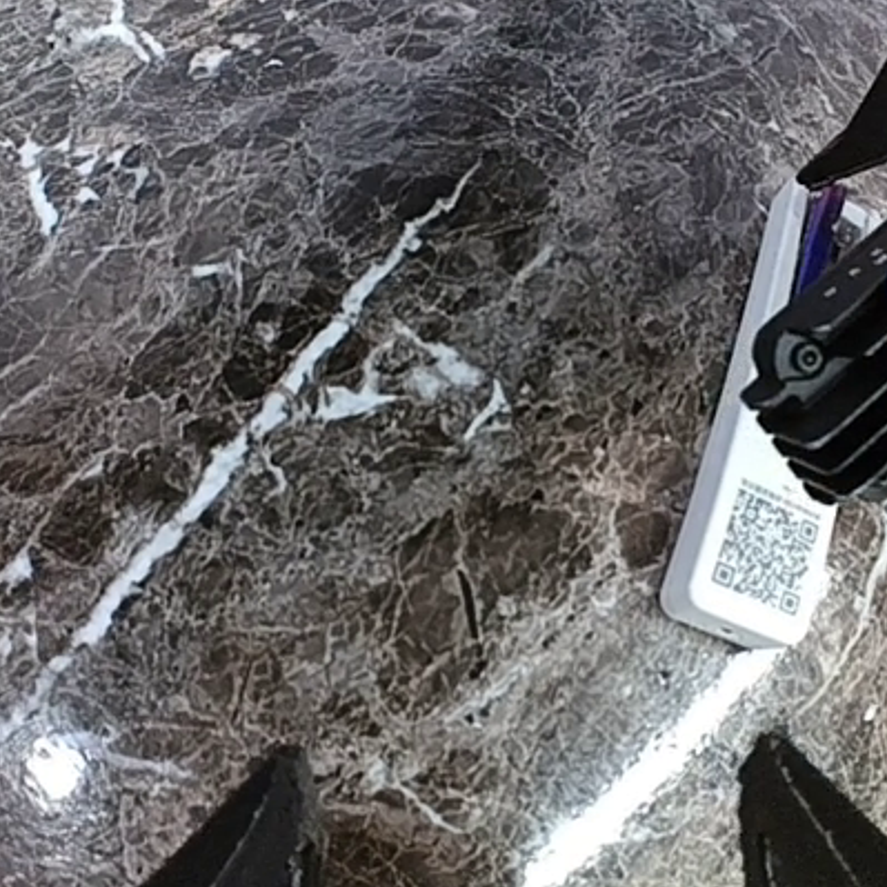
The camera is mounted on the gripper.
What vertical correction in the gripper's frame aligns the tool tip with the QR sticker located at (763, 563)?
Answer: Down by 2.6cm
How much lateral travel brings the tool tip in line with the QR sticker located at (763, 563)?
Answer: Right by 5.8cm
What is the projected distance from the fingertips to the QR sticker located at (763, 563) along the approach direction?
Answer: Around 8.0cm
